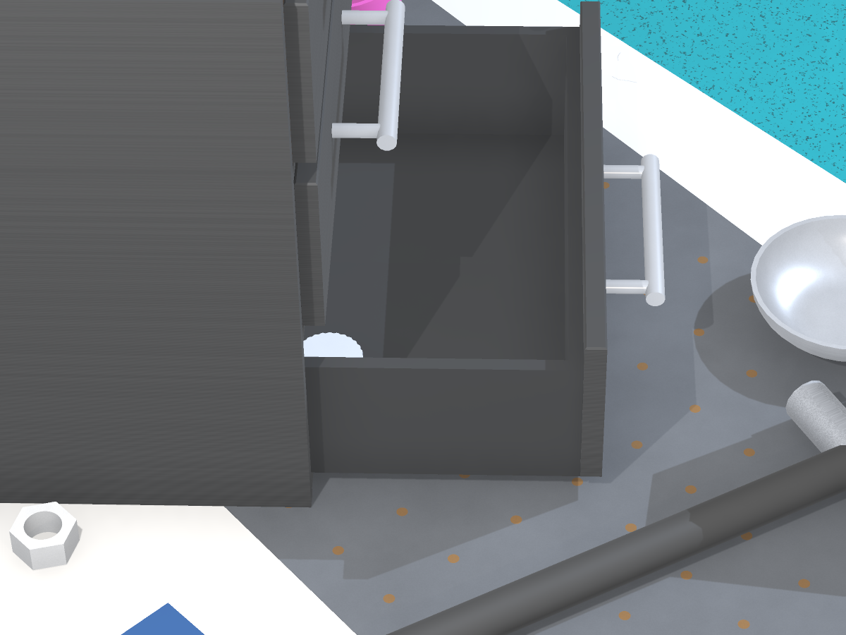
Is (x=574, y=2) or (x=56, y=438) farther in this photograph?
(x=574, y=2)

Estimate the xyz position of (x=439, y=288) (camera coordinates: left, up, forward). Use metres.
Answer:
(-0.010, 0.017, 1.682)

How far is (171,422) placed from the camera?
1.530m

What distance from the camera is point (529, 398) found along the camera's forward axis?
60.36 inches

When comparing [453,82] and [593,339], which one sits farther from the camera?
[453,82]

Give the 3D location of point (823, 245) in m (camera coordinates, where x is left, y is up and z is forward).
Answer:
(-0.240, 0.043, 1.700)

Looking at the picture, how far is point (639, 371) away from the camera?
164.8 cm

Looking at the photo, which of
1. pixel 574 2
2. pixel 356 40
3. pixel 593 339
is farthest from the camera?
pixel 574 2

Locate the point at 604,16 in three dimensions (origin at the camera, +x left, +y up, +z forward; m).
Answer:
(-0.194, 0.321, 3.017)

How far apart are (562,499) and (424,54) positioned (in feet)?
1.052

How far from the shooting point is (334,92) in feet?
5.089

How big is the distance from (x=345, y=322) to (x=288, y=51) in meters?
0.320

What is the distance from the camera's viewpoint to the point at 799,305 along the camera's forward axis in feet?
5.512

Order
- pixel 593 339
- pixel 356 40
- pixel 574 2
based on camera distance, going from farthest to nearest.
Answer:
1. pixel 574 2
2. pixel 356 40
3. pixel 593 339

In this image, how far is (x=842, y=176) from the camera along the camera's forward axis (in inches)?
111.18

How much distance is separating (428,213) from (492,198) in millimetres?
41

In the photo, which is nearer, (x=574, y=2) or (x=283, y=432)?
(x=283, y=432)

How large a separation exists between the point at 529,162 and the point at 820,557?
35.2 cm

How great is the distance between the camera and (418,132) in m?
1.786

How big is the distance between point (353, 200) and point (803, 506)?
359mm

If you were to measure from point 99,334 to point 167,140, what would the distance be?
0.141 metres

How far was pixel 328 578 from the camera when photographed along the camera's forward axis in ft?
5.039

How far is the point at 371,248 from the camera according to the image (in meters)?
1.708
